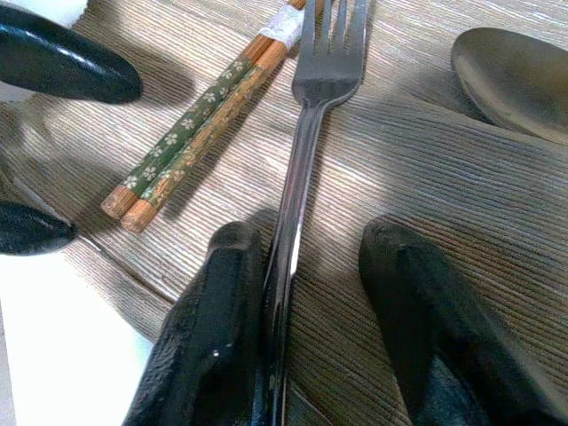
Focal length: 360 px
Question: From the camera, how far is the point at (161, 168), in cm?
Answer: approximately 11 cm

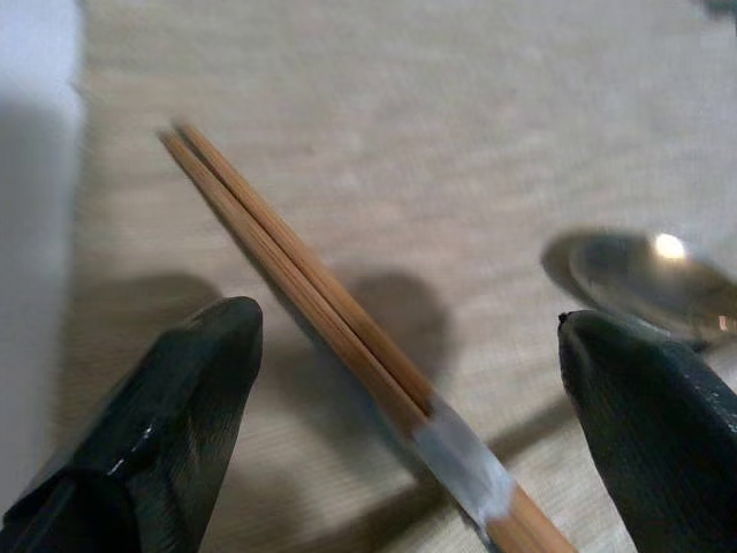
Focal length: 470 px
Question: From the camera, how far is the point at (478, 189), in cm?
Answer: approximately 18 cm

